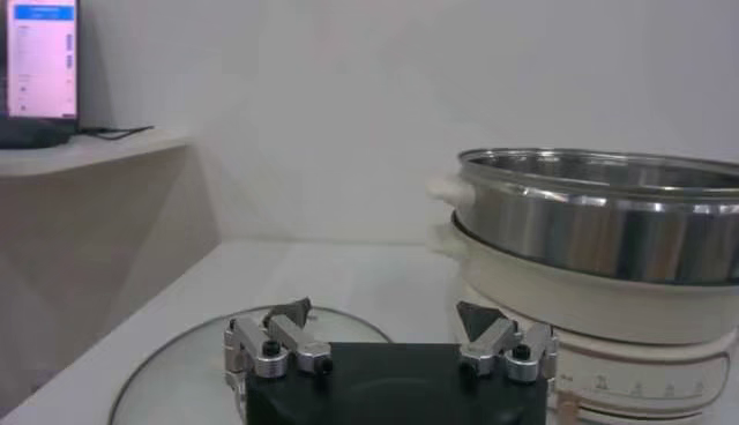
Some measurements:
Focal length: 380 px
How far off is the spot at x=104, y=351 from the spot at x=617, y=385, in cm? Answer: The 3D distance between the spot at x=617, y=385 and the spot at x=104, y=351 comes to 54.1 cm.
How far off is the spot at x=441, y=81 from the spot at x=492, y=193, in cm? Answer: The 3D distance between the spot at x=492, y=193 and the spot at x=441, y=81 comes to 39.7 cm.
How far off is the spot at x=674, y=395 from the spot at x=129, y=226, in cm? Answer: The 3D distance between the spot at x=129, y=226 and the spot at x=674, y=395 comes to 93.9 cm.
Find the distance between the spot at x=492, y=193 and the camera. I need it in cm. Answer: The camera sees the spot at x=492, y=193 at a depth of 35.4 cm.
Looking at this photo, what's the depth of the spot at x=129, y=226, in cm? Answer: The depth of the spot at x=129, y=226 is 82.3 cm.
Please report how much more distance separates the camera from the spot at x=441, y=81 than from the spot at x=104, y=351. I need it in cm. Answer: The distance from the camera to the spot at x=441, y=81 minus the distance to the spot at x=104, y=351 comes out to 23.7 cm.
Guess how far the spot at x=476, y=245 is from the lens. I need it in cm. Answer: The estimated depth of the spot at x=476, y=245 from the camera is 37.9 cm.
